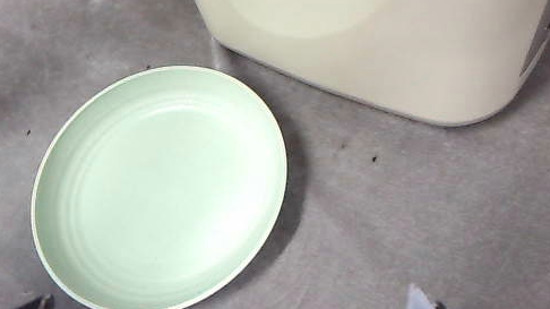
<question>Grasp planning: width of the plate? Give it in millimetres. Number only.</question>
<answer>197</answer>
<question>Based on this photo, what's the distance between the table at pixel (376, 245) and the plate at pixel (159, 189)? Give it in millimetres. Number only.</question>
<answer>165</answer>
